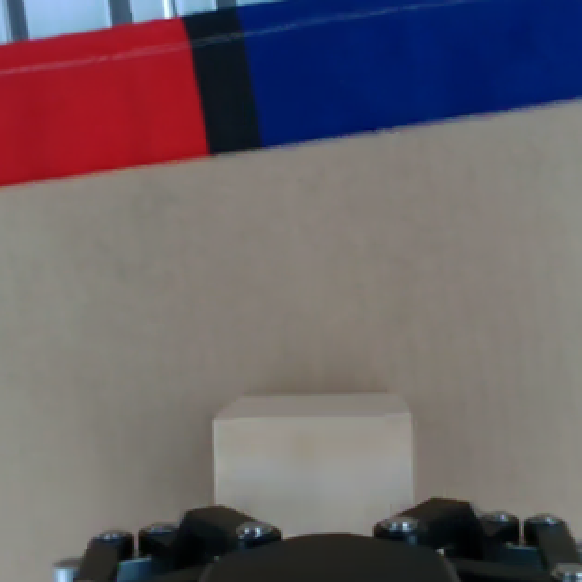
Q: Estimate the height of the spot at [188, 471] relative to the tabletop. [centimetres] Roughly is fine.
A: 0 cm
